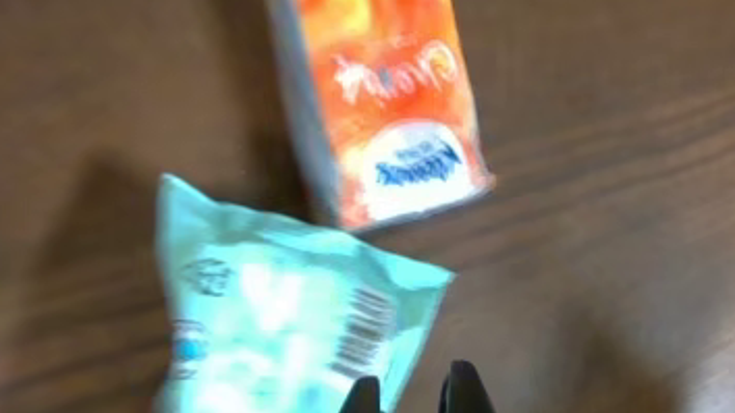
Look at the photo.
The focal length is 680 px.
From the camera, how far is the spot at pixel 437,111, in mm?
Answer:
199
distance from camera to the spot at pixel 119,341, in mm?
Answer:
188
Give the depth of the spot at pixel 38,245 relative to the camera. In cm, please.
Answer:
18.3
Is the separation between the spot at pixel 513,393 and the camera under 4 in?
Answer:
no
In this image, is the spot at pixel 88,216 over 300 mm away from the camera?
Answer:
no
